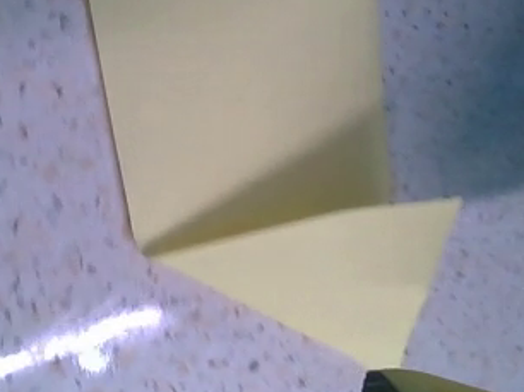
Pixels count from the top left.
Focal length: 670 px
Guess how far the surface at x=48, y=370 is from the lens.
161 millimetres.
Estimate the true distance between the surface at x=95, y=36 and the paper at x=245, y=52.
46 millimetres.
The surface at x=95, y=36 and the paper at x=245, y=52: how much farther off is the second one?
30 millimetres.
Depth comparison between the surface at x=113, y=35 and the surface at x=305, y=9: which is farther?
The surface at x=305, y=9.
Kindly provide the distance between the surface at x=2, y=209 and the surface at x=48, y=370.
44 millimetres.
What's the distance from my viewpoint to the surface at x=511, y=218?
291 millimetres.
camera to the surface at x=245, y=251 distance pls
196 millimetres.
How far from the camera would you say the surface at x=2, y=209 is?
144 millimetres.
